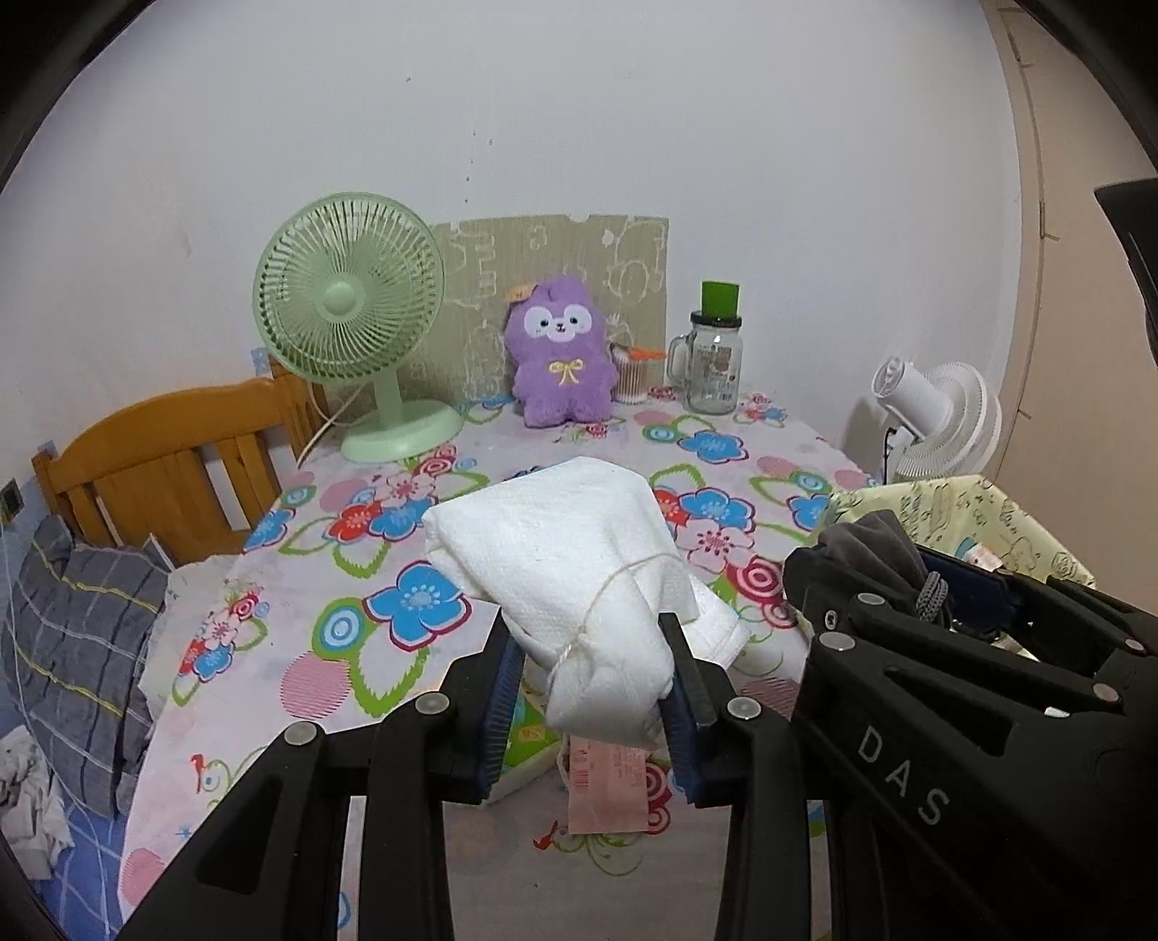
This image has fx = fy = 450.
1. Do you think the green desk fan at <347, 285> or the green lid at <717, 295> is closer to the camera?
That would be the green desk fan.
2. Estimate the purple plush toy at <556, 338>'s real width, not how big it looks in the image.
It's about 0.125 m across.
